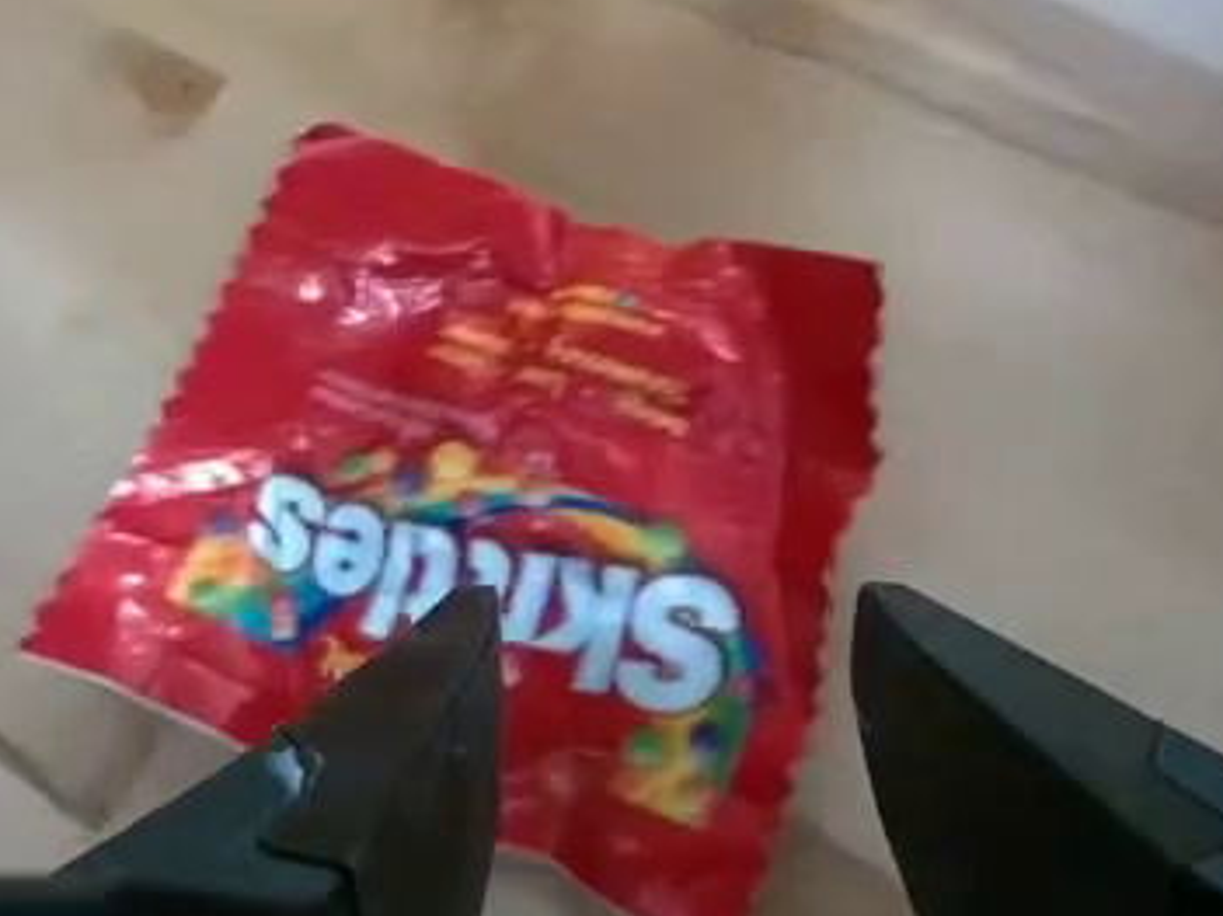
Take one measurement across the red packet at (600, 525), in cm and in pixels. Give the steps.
True span ≈ 8.0 cm
Edge pixels: (200, 346), (823, 625)
Span in pixels = √((823 - 200)² + (625 - 346)²) = 683 px
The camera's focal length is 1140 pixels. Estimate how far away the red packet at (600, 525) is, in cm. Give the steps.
Distance from the camera = focal length × true span / span in pixels = 1140 × 8.0 / 683 = 13.4 cm
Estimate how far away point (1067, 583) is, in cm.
12.3
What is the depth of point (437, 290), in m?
0.136
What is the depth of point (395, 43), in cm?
15.0
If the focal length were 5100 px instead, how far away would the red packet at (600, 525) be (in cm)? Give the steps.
Distance from the camera = focal length × true span / span in pixels = 5100 × 8.0 / 683 = 59.7 cm
